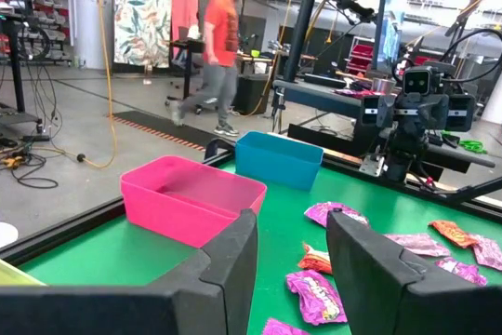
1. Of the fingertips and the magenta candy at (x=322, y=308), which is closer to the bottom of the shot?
the magenta candy at (x=322, y=308)
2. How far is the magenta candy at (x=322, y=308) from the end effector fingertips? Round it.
27 centimetres
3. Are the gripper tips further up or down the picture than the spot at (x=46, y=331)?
up
